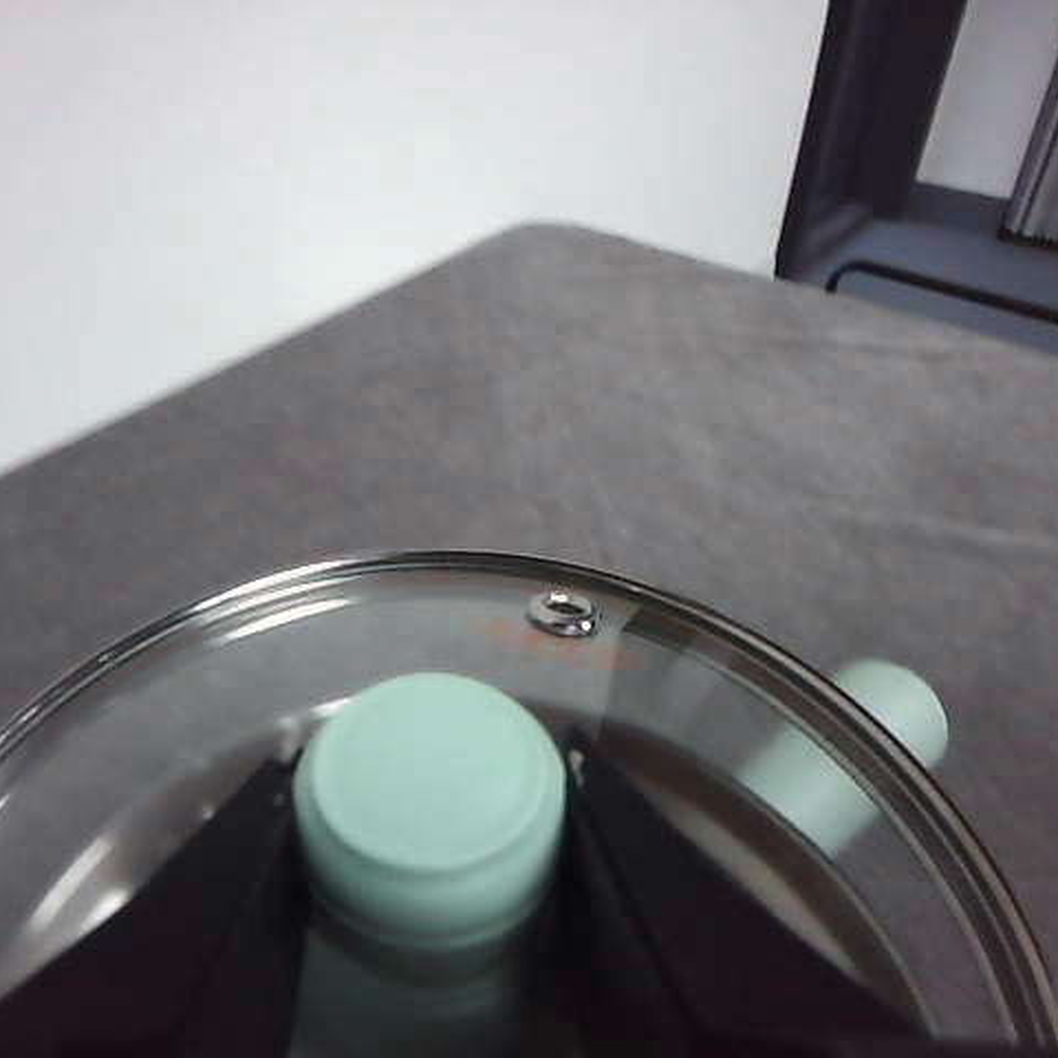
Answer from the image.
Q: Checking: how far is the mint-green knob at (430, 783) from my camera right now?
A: 108 millimetres
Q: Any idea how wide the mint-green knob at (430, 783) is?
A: 27 millimetres
